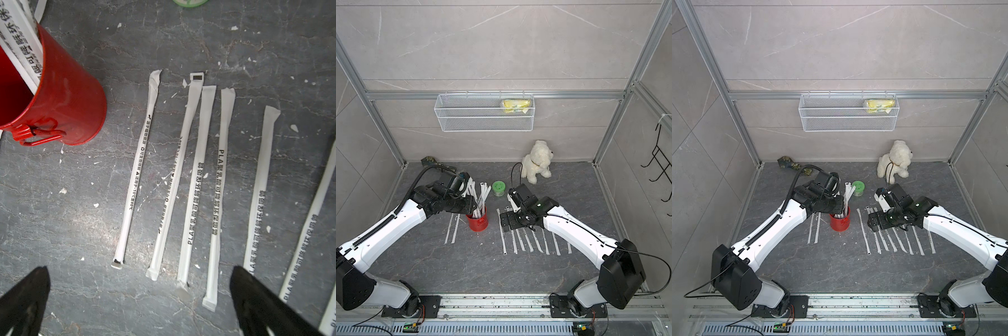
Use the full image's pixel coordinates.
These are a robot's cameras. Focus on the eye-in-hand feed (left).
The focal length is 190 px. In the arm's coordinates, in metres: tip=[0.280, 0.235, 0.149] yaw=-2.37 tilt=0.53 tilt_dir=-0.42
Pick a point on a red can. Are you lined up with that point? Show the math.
Red can: at (70, 96)
Where the gripper would land: (166, 216)
Gap right in the picture ≈ -0.080 m
Gap up in the picture ≈ 0.111 m
Picture right, in the arm's axes = (cos(yaw), sin(yaw)) = (cos(-2.37), sin(-2.37)) = (-0.717, -0.697)
Picture up, in the arm's axes = (-sin(yaw), cos(yaw)) = (0.697, -0.717)
Move = gap right × picture right + gap up × picture up = -0.080 × (-0.717, -0.697) + 0.111 × (0.697, -0.717) = (0.135, -0.024) m
Goal = tip + move = (0.280, 0.235) + (0.135, -0.024) = (0.415, 0.211) m
Length of the move = √(0.135² + (-0.024)²) = 0.137 m
Lined up (within 0.02 m)? 0.137 ≥ 0.02, so no
